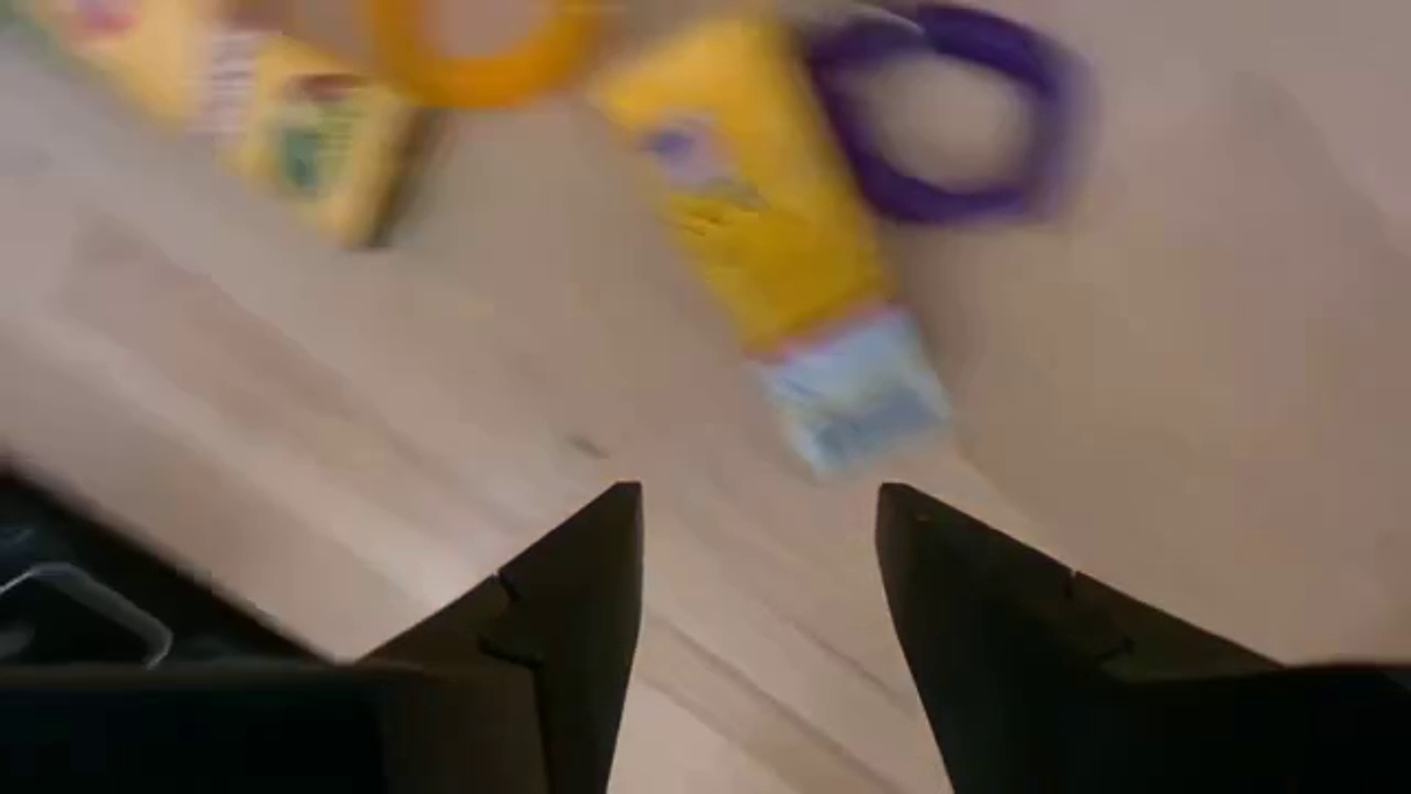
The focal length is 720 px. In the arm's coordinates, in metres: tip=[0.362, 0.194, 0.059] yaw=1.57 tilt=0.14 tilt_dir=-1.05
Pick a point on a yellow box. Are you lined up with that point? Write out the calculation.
Yellow box: at (770, 221)
Going straight down, the gripper lands at: (781, 378)
Error right in the picture: about -0.004 m
Error up in the picture: about 0.035 m
Picture right, in the arm's axes = (cos(yaw), sin(yaw)) = (cos(1.57), sin(1.57)) = (0.001, 1.000)
Picture up, in the arm's axes = (-sin(yaw), cos(yaw)) = (-1.000, 0.001)
Move = error right * picture right + error up * picture up = -0.004 * (0.001, 1.000) + 0.035 * (-1.000, 0.001) = (-0.035, -0.004) m
Goal = tip + move = (0.362, 0.194) + (-0.035, -0.004) = (0.327, 0.190) m
Length of the move = sqrt((-0.035)^2 + (-0.004)^2) = 0.035 m
Lined up (within 0.02 m)? 0.035 >= 0.02, so no
